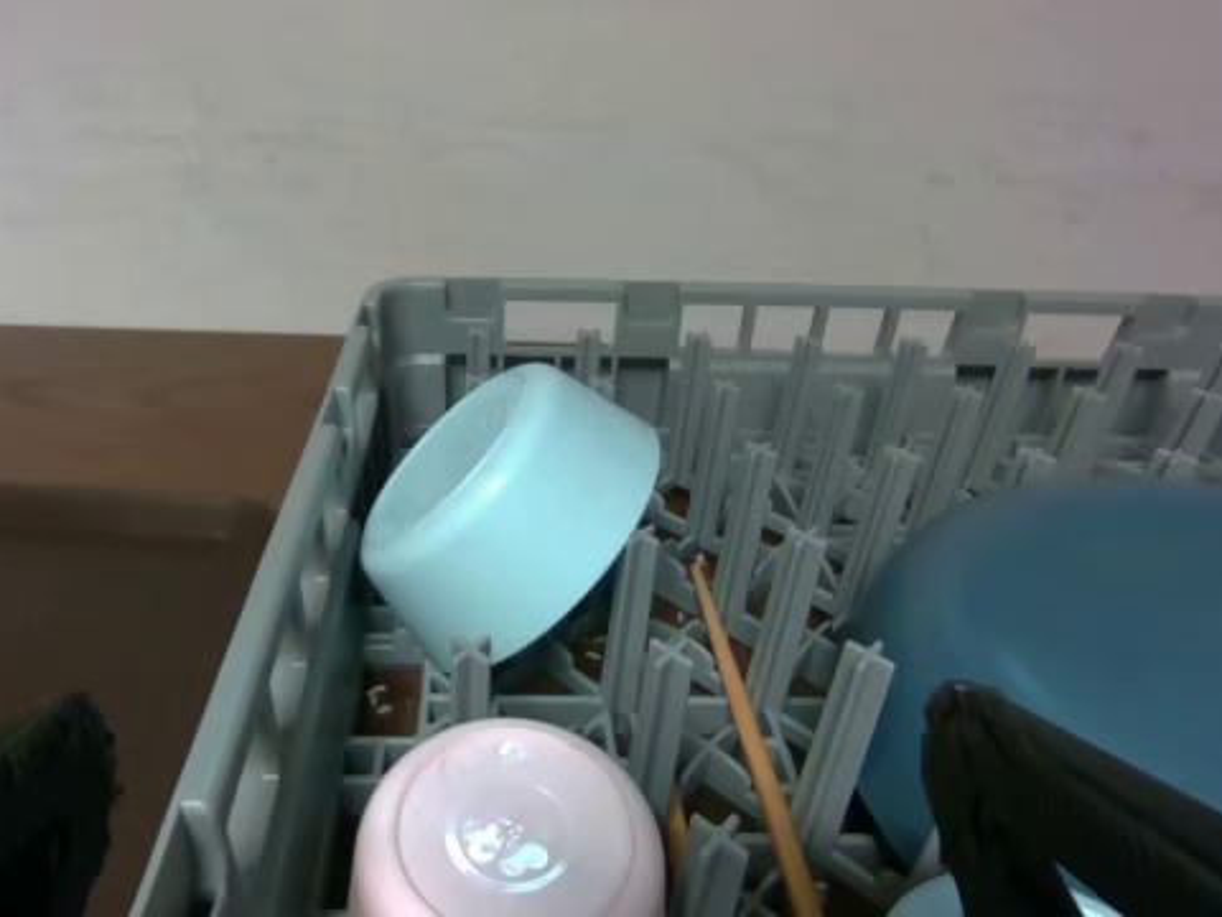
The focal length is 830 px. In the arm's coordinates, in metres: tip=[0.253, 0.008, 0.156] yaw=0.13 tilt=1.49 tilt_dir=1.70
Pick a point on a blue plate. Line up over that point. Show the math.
Blue plate: pixel (1113, 599)
Spot straight below the gripper: below the image
Error right in the image ≈ 0.169 m
Error up in the image ≈ 0.114 m
Image right, in the arm's axes = (cos(yaw), sin(yaw)) = (cos(0.13), sin(0.13)) = (0.992, 0.130)
Image up, in the arm's axes = (-sin(yaw), cos(yaw)) = (-0.130, 0.992)
Move = error right × image right + error up × image up = 0.169 × (0.992, 0.130) + 0.114 × (-0.130, 0.992) = (0.153, 0.135) m
New position = tip + move = (0.253, 0.008) + (0.153, 0.135) = (0.406, 0.143) m
Distance to move = √(0.153² + 0.135²) = 0.204 m
Lined up before moving (within 0.02 m)? 0.204 ≥ 0.02, so no
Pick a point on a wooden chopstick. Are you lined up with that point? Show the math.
Wooden chopstick: pixel (780, 826)
Spot straight below the gripper: below the image
Error right in the image ≈ 0.084 m
Error up in the image ≈ 0.098 m
Image right, in the arm's axes = (cos(yaw), sin(yaw)) = (cos(0.13), sin(0.13)) = (0.992, 0.130)
Image up, in the arm's axes = (-sin(yaw), cos(yaw)) = (-0.130, 0.992)
Move = error right × image right + error up × image up = 0.084 × (0.992, 0.130) + 0.098 × (-0.130, 0.992) = (0.071, 0.108) m
New position = tip + move = (0.253, 0.008) + (0.071, 0.108) = (0.324, 0.116) m
Distance to move = √(0.071² + 0.108²) = 0.129 m
Lined up (within 0.02 m)? 0.129 ≥ 0.02, so no
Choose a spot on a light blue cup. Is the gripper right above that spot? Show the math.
Light blue cup: pixel (515, 492)
Spot straight below the gripper: below the image
Error right in the image ≈ 0.003 m
Error up in the image ≈ 0.148 m
Image right, in the arm's axes = (cos(yaw), sin(yaw)) = (cos(0.13), sin(0.13)) = (0.992, 0.130)
Image up, in the arm's axes = (-sin(yaw), cos(yaw)) = (-0.130, 0.992)
Move = error right × image right + error up × image up = 0.003 × (0.992, 0.130) + 0.148 × (-0.130, 0.992) = (-0.016, 0.147) m
New position = tip + move = (0.253, 0.008) + (-0.016, 0.147) = (0.237, 0.155) m
Distance to move = √((-0.016)² + 0.147²) = 0.148 m
Lined up (within 0.02 m)? 0.148 ≥ 0.02, so no
